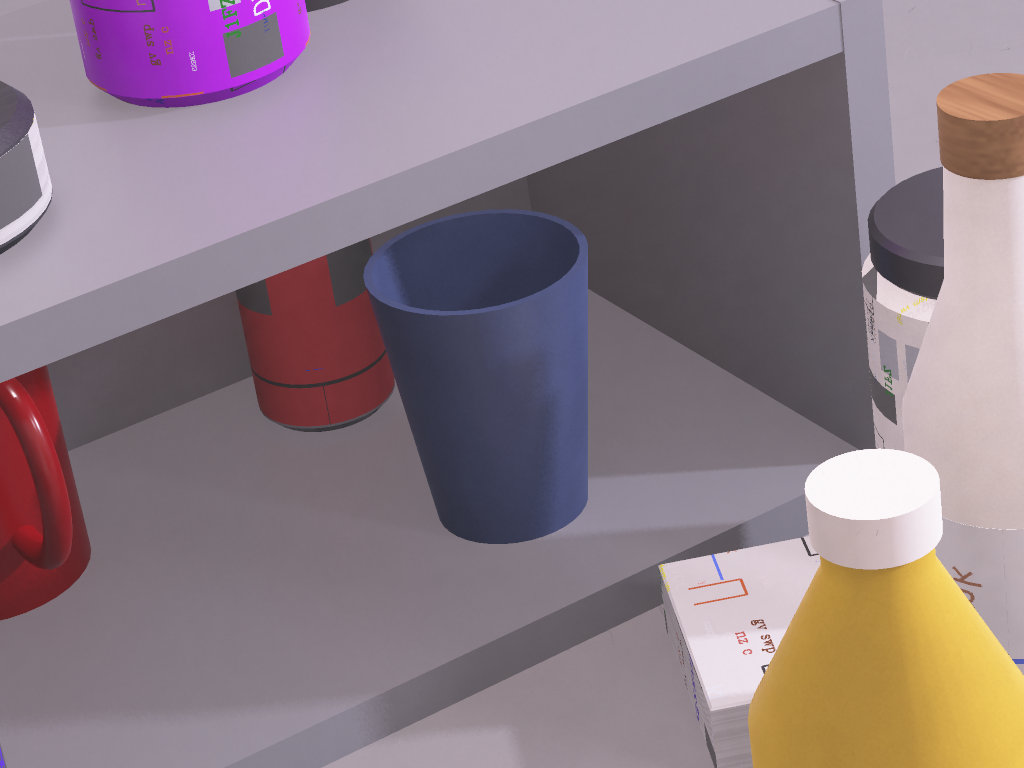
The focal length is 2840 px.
**how far away is the cup at [491, 366] from the camera in this shot
In inches, please. Roughly is fine. Digits only.**
37

**what is distance between the surface at [391, 732] and the cup at [491, 366]
In inches, please. Roughly is fine. Digits only.**
5

**Which lies at the greater depth: the surface at [388, 380] or the surface at [310, 731]?**
surface at [388, 380]

**the camera and the surface at [398, 293] less than 74 inches apart? Yes or no?**
Yes

